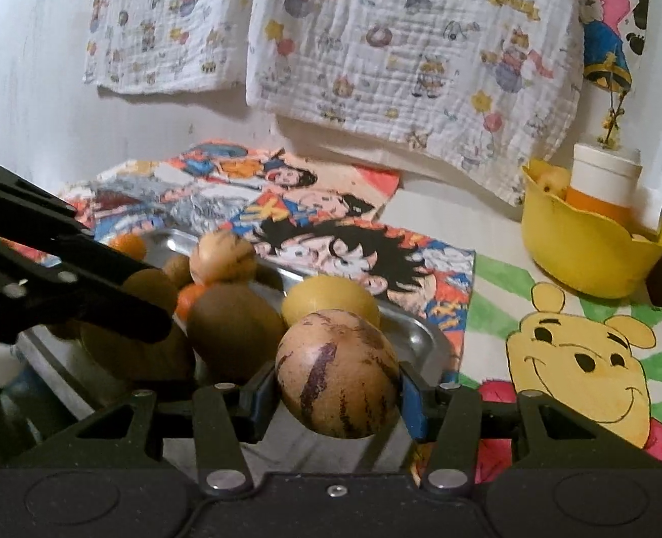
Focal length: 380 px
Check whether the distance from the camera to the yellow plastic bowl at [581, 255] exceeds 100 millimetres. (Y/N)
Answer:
Y
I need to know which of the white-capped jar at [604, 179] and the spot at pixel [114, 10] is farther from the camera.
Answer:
The spot at pixel [114, 10]
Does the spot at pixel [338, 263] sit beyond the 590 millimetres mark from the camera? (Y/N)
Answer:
N
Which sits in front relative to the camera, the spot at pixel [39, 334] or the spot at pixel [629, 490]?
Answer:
The spot at pixel [629, 490]
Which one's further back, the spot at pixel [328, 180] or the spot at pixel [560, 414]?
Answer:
The spot at pixel [328, 180]
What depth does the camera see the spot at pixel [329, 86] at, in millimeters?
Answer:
497 millimetres
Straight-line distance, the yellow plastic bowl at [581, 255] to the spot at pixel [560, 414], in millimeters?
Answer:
313 millimetres
